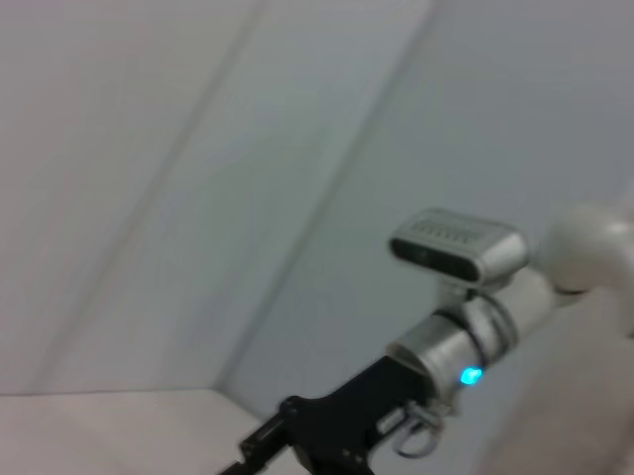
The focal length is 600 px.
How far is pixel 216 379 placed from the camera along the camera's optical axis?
0.88 m

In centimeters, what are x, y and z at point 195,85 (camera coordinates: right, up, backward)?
(-10.6, 14.4, -56.0)

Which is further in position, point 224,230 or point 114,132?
point 224,230

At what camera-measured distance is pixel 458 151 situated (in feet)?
2.92

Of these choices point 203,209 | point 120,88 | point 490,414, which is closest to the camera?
point 120,88

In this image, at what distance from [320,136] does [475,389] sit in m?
0.41

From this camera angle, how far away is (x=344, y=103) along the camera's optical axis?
2.696 ft

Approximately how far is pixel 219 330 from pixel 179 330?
9.5 cm

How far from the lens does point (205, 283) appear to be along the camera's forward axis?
73.4 cm

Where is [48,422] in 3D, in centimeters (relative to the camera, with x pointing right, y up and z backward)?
(-23.4, -16.2, -54.2)

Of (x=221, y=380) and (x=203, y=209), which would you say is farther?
(x=221, y=380)

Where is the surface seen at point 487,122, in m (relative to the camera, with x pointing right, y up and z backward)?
(0.259, 0.174, -0.887)

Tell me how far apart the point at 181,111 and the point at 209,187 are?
0.364 feet

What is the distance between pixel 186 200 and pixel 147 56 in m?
0.17

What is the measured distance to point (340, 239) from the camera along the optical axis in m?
0.92

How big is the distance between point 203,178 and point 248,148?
2.83 inches

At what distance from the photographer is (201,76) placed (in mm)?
561

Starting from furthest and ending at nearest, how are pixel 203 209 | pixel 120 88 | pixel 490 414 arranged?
pixel 490 414 → pixel 203 209 → pixel 120 88

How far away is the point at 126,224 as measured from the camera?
569 mm

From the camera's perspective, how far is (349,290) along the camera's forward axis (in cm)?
89.9

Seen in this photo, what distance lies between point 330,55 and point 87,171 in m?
0.36

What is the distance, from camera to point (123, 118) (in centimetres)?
50.6
